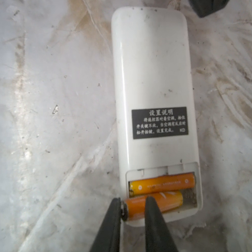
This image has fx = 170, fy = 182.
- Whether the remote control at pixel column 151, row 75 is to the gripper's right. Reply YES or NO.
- YES.
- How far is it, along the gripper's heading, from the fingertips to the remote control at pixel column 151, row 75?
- Approx. 4.9 cm.
